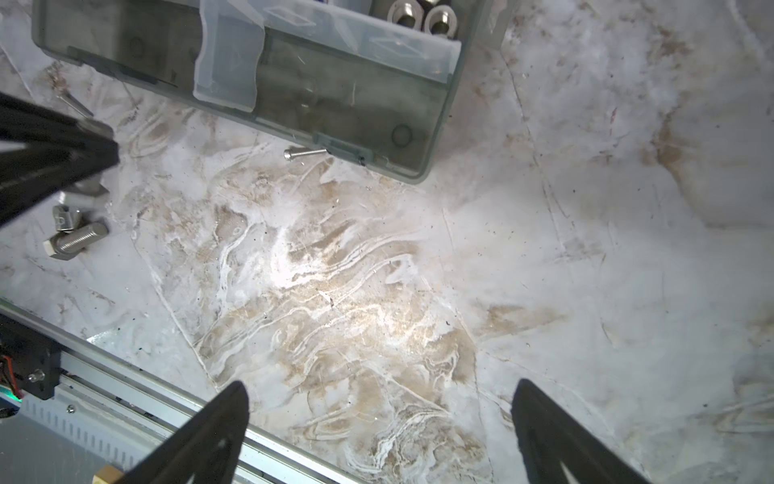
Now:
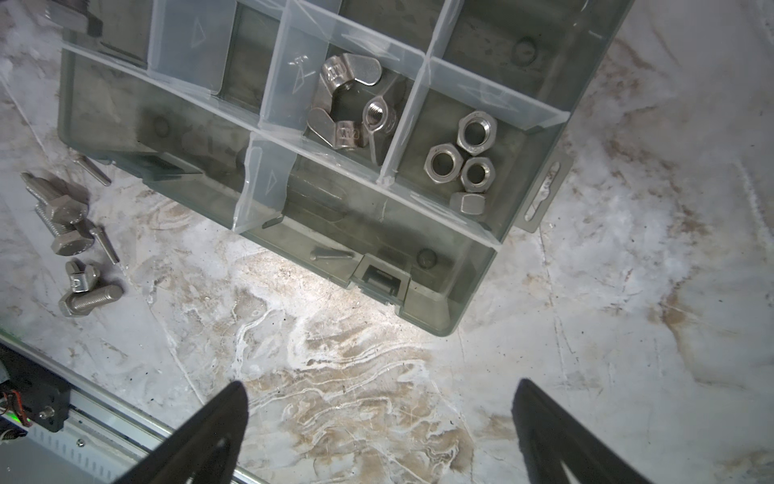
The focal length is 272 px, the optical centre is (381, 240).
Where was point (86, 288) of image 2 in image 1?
[71, 226]
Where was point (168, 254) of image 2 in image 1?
[149, 181]
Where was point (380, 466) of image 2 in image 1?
[377, 390]
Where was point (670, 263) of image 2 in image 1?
[655, 93]
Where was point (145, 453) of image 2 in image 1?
[136, 413]
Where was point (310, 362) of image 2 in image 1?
[294, 277]
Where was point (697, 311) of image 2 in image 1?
[693, 143]
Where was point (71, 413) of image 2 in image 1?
[62, 378]
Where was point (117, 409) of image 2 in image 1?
[107, 367]
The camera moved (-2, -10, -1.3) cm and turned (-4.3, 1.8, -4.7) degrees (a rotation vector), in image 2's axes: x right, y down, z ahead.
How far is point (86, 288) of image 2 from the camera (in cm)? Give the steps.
Same point in image 1: (71, 226)
Lens distortion: small
Without the rotation = (71, 226) rotated by (4.3, -1.8, 4.7) degrees = (50, 177)
Parallax in y = 177 - 288 = -111 px
Pixels from centre = 177 - 240 = -63 px
Depth = (focal length * move down - pixels from centre * move ahead) / parallax = (272 * (-10) - (-63) * (-1.3)) / (-111) = (-2720 - 81.9) / (-111) = -2801.9 / (-111) = 25.2 cm
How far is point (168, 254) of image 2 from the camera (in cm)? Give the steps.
Same point in image 1: (149, 181)
Lens distortion: small
Without the rotation = (149, 181) rotated by (4.3, -1.8, 4.7) degrees = (135, 137)
Parallax in y = 137 - 254 = -117 px
Pixels from centre = 137 - 240 = -103 px
Depth = (focal length * move down - pixels from centre * move ahead) / parallax = (272 * (-10) - (-103) * (-1.3)) / (-117) = (-2720 - 133.9) / (-117) = -2853.9 / (-117) = 24.4 cm
